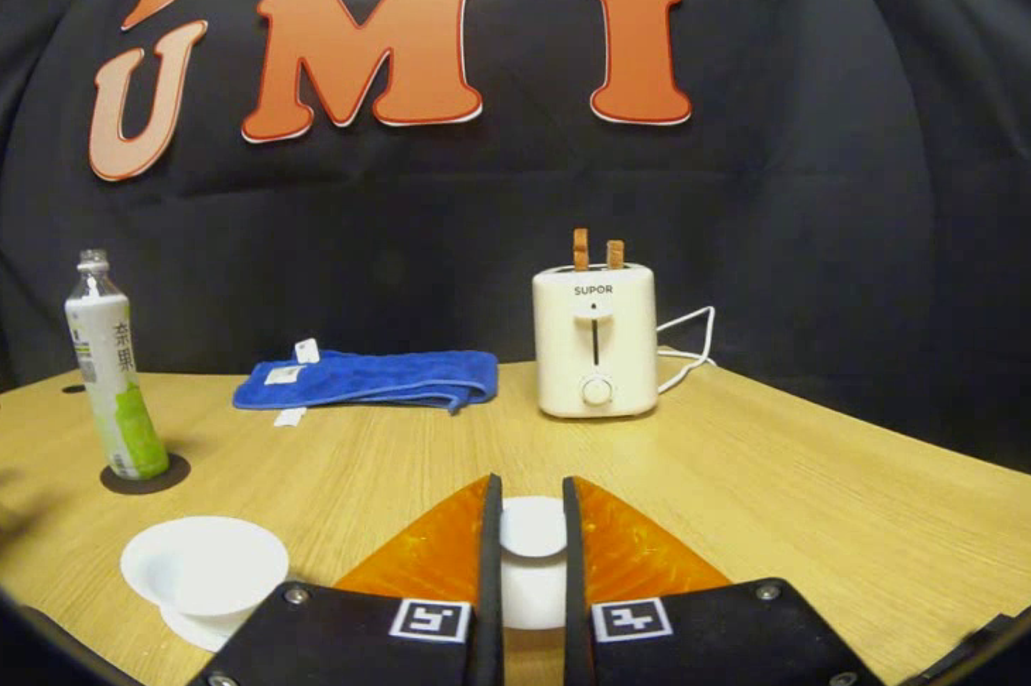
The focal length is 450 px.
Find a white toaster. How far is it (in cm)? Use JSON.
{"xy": [595, 302], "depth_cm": 42.6}
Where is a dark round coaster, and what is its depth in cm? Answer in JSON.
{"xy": [174, 474], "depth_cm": 28.1}
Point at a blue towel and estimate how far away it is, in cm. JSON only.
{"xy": [444, 380], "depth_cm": 54.5}
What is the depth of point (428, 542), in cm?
9.9
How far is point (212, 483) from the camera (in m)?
0.284
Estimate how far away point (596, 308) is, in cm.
42.6
